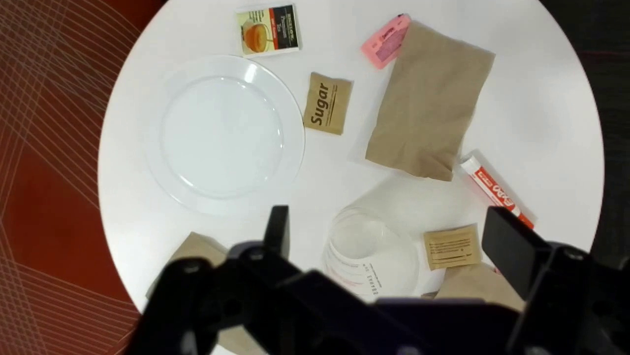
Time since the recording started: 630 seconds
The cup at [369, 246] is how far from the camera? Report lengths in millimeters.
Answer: Its depth is about 445 millimetres.
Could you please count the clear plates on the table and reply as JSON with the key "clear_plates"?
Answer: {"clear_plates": 1}
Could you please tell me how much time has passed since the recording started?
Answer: 630 seconds
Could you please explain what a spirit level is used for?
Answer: A spirit level is used to check whether a surface is perfectly horizontal or vertical.
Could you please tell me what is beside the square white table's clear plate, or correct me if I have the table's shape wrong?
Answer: The table is round, not square.
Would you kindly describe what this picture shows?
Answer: A black gripper is above a round white table holding a clear plate, a clear cup, small packets, brown paper items, a pink object and a red-and-white tube.
